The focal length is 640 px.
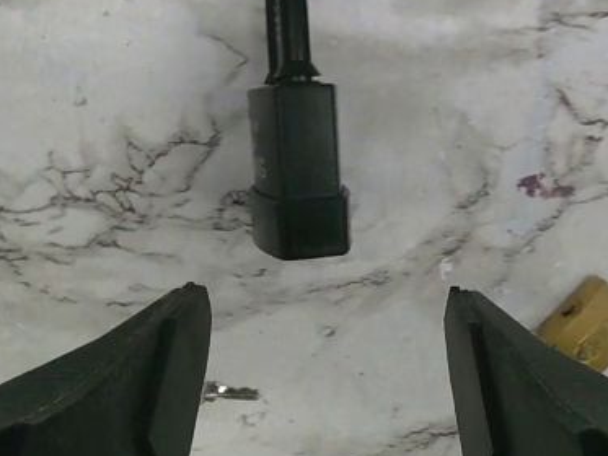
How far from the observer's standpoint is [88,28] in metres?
0.21

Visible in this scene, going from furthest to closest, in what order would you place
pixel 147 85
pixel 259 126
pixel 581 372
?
pixel 147 85
pixel 259 126
pixel 581 372

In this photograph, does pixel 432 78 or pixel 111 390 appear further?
pixel 432 78

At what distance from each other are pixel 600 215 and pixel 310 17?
14.2cm

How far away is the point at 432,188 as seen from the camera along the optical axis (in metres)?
0.24

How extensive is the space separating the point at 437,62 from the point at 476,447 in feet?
0.48

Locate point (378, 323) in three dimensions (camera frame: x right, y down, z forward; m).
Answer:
(0.030, 0.037, 0.250)

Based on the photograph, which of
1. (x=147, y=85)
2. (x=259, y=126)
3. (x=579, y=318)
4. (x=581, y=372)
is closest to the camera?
(x=581, y=372)

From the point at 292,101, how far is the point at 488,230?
0.11 meters

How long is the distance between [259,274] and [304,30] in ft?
0.31

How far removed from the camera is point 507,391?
0.319 feet

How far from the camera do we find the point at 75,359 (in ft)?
0.33

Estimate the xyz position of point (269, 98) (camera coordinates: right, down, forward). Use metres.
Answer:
(-0.009, -0.034, 0.170)

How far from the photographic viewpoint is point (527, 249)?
0.25 m

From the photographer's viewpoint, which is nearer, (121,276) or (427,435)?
(121,276)

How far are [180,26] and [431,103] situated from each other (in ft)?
0.30

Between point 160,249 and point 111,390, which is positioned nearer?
point 111,390

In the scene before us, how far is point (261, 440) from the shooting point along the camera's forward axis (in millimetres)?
256

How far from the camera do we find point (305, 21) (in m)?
0.18

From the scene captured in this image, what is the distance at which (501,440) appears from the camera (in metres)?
0.10

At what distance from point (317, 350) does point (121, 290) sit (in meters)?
0.08

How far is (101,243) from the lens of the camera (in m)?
0.23

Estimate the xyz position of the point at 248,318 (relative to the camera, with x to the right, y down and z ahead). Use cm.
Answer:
(-2.0, 3.4, 24.1)
